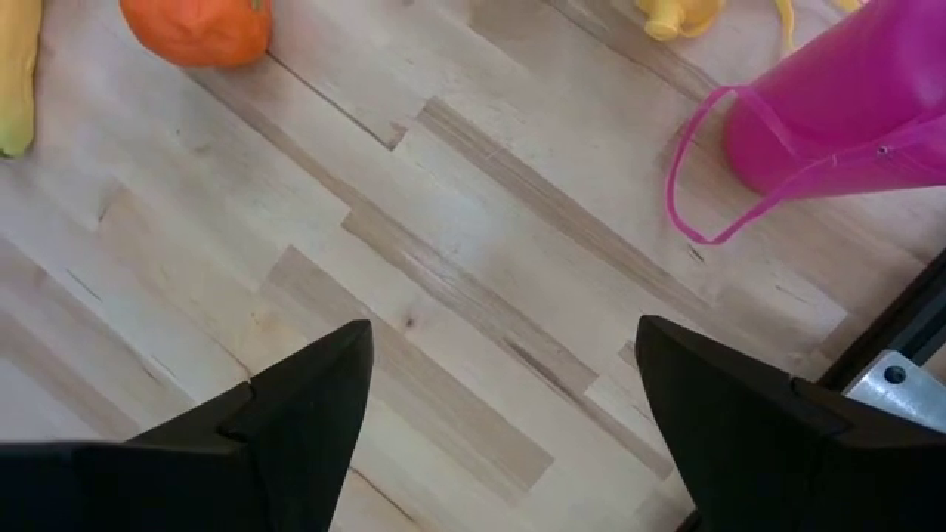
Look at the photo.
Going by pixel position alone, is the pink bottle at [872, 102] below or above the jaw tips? above
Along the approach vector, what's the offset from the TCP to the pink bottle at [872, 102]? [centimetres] 6.1 centimeters
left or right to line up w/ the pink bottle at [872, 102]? right
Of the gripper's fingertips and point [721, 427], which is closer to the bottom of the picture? point [721, 427]
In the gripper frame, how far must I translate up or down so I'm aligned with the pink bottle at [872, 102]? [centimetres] up 5.0 centimeters
